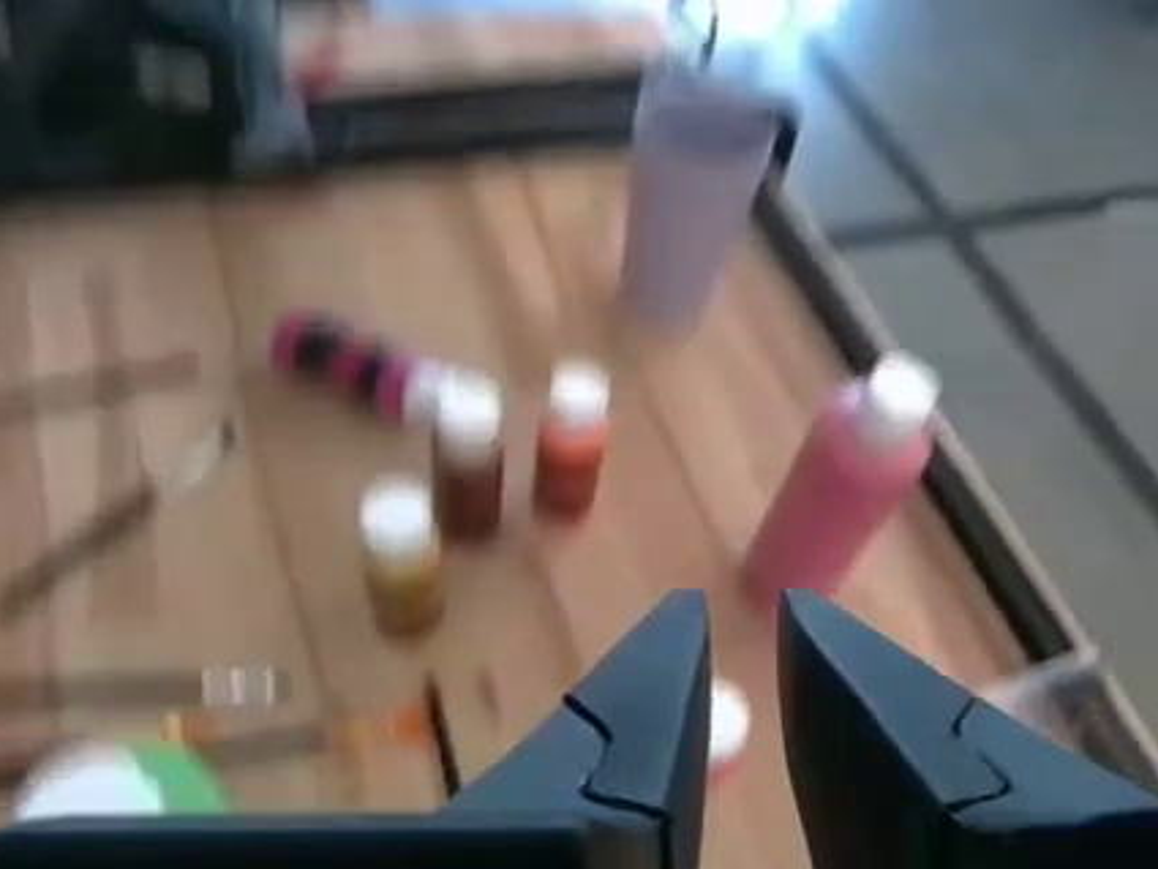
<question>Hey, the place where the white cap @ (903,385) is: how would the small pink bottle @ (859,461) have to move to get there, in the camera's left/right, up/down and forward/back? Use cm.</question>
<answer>Right: 1.4 cm, up: 2.9 cm, back: 1.7 cm</answer>
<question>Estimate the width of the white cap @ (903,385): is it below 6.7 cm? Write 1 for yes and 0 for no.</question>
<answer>1</answer>
